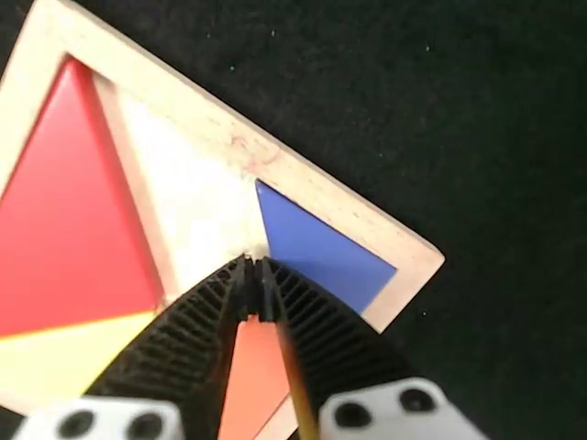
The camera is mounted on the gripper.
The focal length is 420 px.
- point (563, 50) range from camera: 4.2 inches
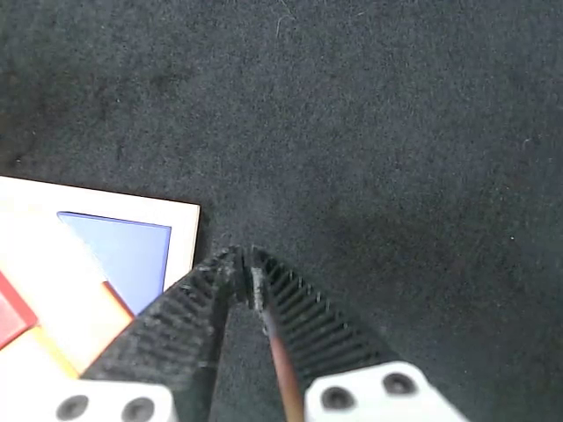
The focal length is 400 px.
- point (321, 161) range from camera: 7.2 inches
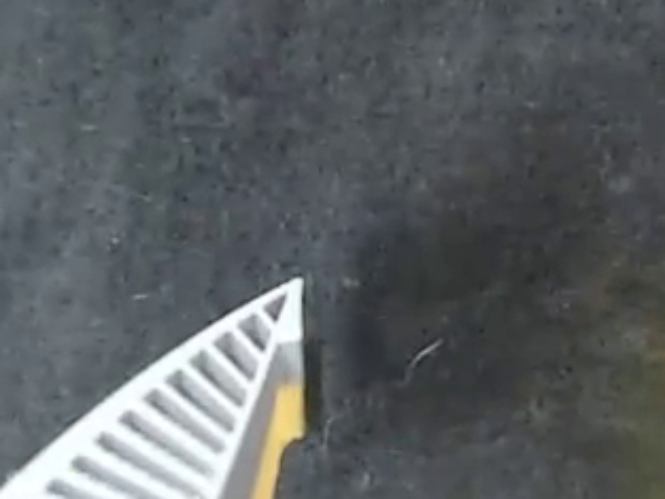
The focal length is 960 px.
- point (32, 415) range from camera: 5.4 inches
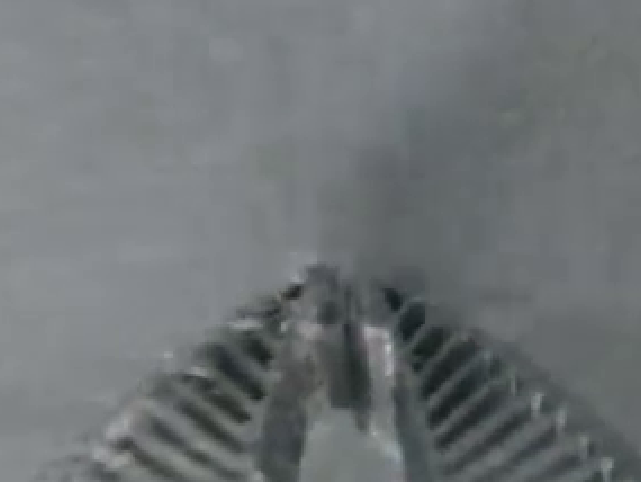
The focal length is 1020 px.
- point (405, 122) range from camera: 4.8 inches
